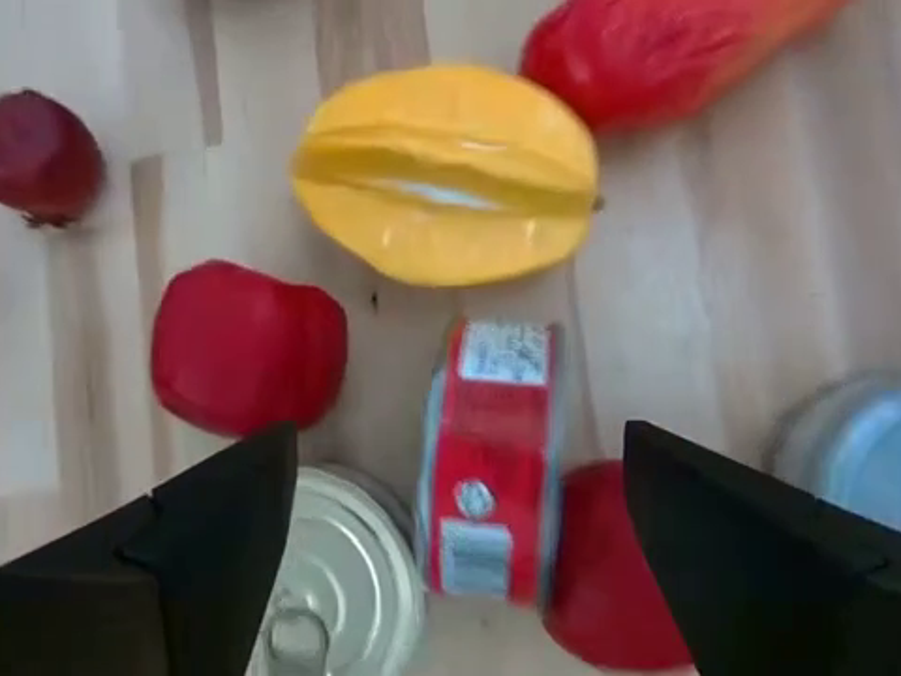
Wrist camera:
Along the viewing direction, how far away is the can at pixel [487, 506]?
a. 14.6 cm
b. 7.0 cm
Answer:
a
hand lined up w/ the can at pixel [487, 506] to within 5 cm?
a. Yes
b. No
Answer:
a
